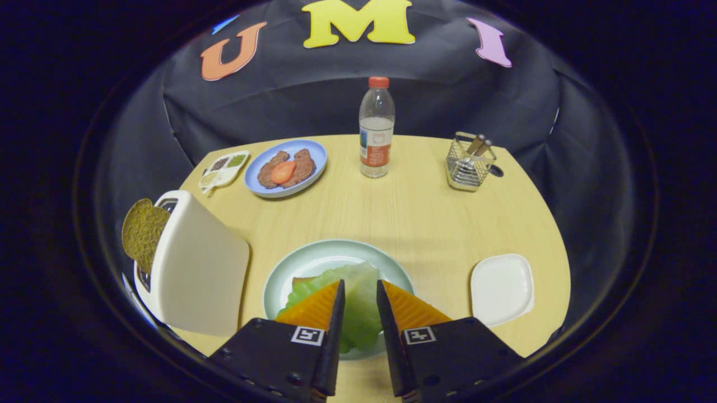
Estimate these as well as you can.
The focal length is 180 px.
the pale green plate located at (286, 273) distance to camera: 9.2in
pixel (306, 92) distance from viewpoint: 18.8in
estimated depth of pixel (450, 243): 11.1in
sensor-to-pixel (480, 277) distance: 8.8in
